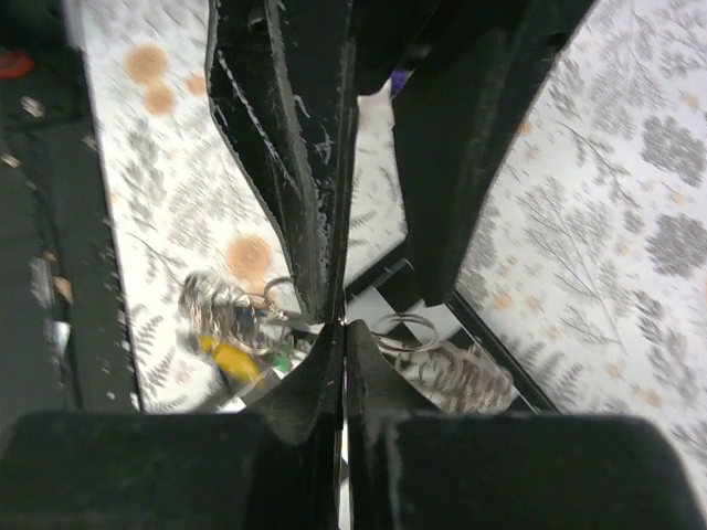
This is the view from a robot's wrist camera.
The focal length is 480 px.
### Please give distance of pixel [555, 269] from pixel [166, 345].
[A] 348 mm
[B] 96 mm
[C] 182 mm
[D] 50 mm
A

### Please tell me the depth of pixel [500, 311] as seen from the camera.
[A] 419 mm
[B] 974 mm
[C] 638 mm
A

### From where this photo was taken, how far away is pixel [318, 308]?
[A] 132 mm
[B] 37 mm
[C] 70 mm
A

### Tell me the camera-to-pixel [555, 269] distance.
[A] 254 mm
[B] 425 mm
B

